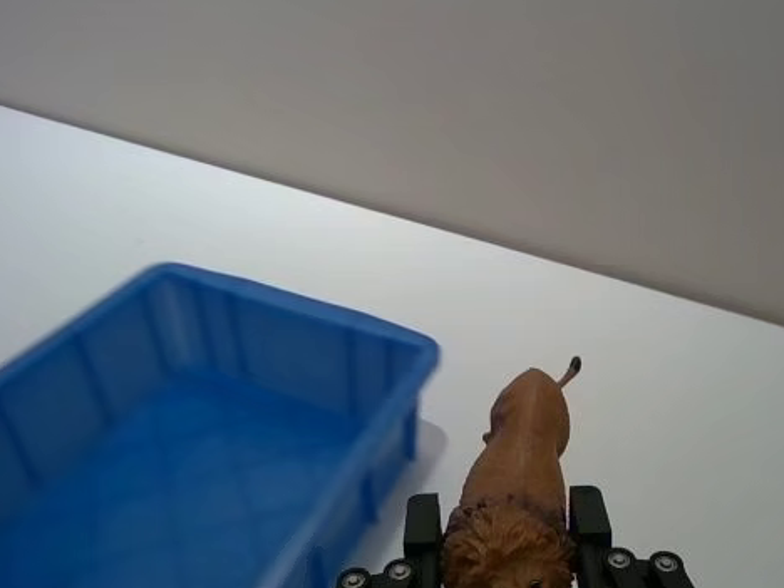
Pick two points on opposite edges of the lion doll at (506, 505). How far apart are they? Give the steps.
Real size ≈ 2.6 cm
Endpoints: (457, 504), (565, 507)
Size in the image = √((565 − 457)² + (507 − 504)²) = 108 px
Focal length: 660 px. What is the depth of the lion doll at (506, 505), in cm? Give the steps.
Distance from the camera = focal length × real size / size in the image = 660 × 2.6 / 108 = 15.9 cm
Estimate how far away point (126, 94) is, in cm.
65.3
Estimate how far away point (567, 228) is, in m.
0.550
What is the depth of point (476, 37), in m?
0.491
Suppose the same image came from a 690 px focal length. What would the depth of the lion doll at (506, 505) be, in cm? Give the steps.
Distance from the camera = focal length × real size / size in the image = 690 × 2.6 / 108 = 16.6 cm
